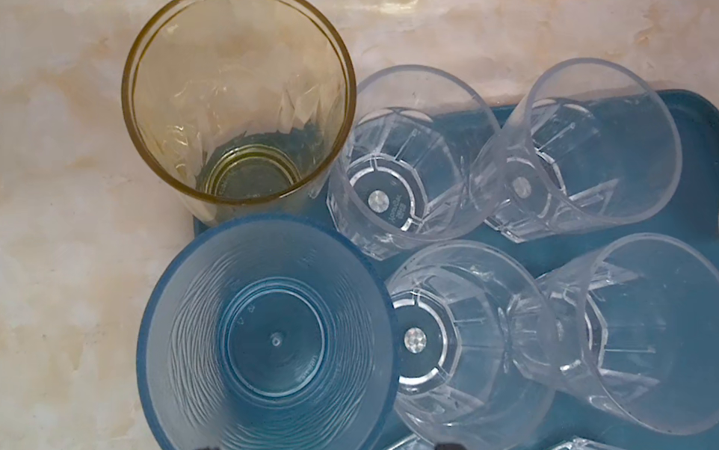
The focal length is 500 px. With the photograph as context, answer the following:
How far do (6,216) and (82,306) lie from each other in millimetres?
67

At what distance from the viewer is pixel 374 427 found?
0.160 metres

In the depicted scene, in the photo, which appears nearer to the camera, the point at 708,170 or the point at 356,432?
the point at 356,432

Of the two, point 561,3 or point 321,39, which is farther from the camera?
point 561,3

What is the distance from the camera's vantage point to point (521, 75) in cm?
36.8

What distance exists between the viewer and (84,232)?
28.5 centimetres

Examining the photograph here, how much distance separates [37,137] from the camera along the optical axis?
289 mm

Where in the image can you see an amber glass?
(238, 92)

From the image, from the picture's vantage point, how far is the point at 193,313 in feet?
0.532

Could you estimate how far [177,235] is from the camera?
296 millimetres

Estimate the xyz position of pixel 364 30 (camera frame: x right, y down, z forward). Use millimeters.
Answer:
(2, -130, 349)

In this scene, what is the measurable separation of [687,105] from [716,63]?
0.175ft

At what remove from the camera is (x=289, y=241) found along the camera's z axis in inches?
6.65

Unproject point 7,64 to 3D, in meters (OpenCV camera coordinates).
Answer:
(-0.221, -0.094, 0.293)

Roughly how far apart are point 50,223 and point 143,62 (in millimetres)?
158

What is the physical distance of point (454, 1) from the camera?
36.9cm

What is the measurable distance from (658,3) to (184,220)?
393 mm

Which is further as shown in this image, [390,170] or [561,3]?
[561,3]
